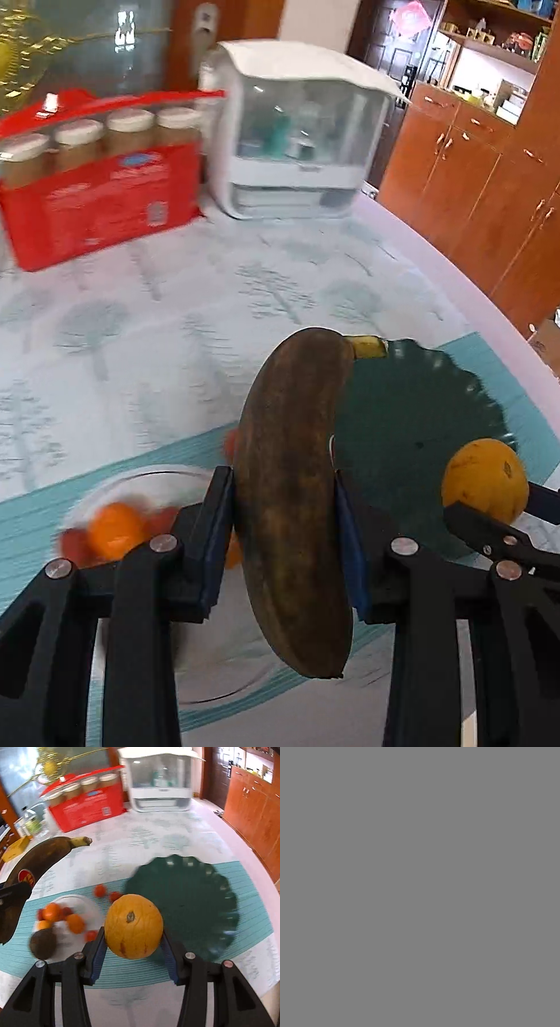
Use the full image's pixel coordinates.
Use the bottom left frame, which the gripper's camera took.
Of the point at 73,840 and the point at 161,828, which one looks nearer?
the point at 73,840

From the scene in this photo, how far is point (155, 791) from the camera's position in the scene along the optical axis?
40.0 centimetres

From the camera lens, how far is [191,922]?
0.23 meters

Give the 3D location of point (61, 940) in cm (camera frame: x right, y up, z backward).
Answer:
(-16.7, -11.2, -23.5)

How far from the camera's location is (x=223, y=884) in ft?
0.83

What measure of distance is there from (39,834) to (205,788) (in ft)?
10.78

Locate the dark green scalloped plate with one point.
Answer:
(188, 902)

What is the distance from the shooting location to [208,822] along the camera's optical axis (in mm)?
439

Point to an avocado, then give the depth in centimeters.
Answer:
[43,945], 18.6 centimeters

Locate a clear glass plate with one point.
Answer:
[87, 906]

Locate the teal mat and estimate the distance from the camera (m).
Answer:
(249,901), 0.248 m

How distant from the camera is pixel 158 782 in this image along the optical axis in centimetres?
38.8

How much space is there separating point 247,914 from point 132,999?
29.8 centimetres

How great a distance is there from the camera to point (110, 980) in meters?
0.19

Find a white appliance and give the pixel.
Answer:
(160,778)

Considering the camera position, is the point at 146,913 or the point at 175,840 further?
the point at 175,840

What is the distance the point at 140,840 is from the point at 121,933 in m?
0.34

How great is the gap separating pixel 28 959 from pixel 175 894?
381 mm

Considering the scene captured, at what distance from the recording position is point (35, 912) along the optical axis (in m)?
0.28

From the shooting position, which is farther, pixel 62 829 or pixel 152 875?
pixel 62 829

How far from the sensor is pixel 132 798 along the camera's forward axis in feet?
1.43

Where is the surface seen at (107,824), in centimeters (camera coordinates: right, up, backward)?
(-12.1, 24.4, -46.6)
